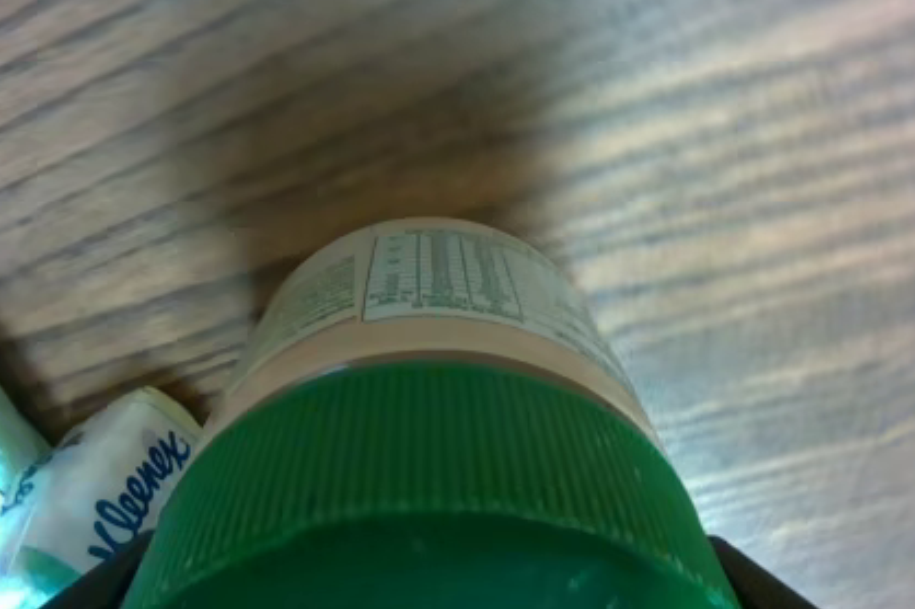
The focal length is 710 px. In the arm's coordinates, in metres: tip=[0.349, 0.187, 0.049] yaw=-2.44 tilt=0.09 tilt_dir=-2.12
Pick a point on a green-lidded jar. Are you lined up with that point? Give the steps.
Green-lidded jar: at (430, 548)
Going straight down, the gripper lands at: (430, 377)
Error right in the picture ≈ -0.004 m
Error up in the picture ≈ 0.027 m, after correcting for the viewing angle (in raw pixels, the point is below the landing spot)
Picture right, in the arm's axes = (cos(yaw), sin(yaw)) = (cos(-2.44), sin(-2.44)) = (-0.764, -0.645)
Picture up, in the arm's axes = (-sin(yaw), cos(yaw)) = (0.645, -0.764)
Move = error right × picture right + error up × picture up = -0.004 × (-0.764, -0.645) + 0.027 × (0.645, -0.764) = (0.020, -0.018) m
New position = tip + move = (0.349, 0.187) + (0.020, -0.018) = (0.369, 0.169) m
Length of the move = √(0.020² + (-0.018)²) = 0.027 m
Lined up (within 0.02 m)? 0.027 ≥ 0.02, so no
